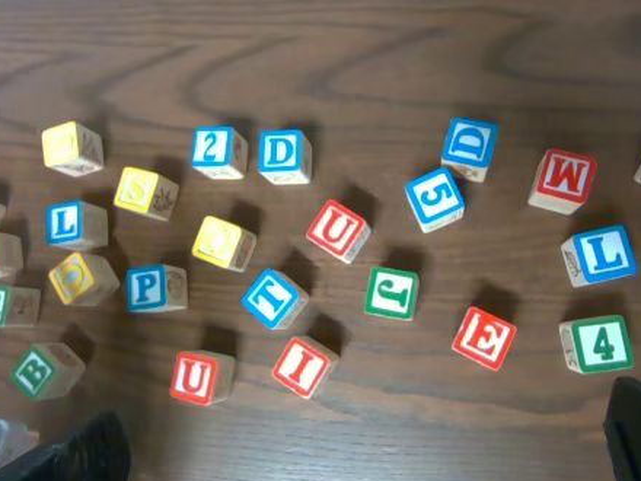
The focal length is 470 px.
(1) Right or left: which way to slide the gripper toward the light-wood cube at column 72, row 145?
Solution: Left.
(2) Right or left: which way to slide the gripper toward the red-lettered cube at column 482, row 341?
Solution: Right.
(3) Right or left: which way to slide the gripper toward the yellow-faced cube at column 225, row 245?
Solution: Left.
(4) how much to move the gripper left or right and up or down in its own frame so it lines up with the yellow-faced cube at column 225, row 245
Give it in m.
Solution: Left 0.088 m; down 0.055 m.
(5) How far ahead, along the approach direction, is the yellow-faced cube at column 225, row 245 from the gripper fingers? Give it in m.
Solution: 0.228 m.
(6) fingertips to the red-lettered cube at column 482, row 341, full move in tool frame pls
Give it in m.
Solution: Right 0.079 m; down 0.092 m; forward 0.168 m.
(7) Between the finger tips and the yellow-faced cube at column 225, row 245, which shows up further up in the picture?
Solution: The yellow-faced cube at column 225, row 245.
